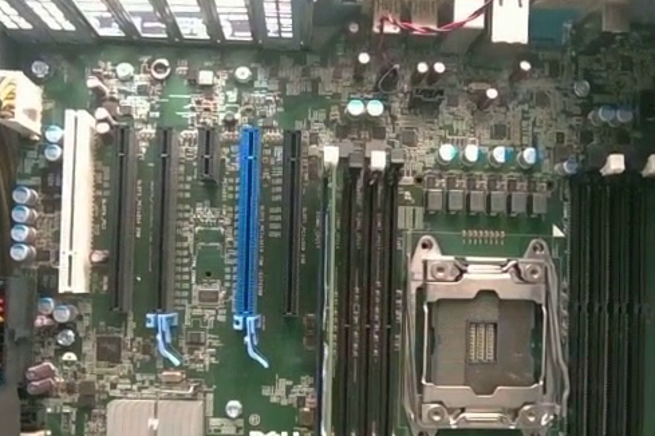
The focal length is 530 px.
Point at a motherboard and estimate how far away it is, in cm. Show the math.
Pixel: (296, 257)
Edge pixels: (38, 306), (589, 302)
Size in the image = sqrt((589 - 38)^2 + (306 - 302)^2) = 551 px
True size: about 26.9 cm
Depth = focal length * true size / size in the image = 530 * 26.9 / 551 = 25.9 cm
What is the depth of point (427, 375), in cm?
25.9
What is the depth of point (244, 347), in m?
0.260
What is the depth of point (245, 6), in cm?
22.5
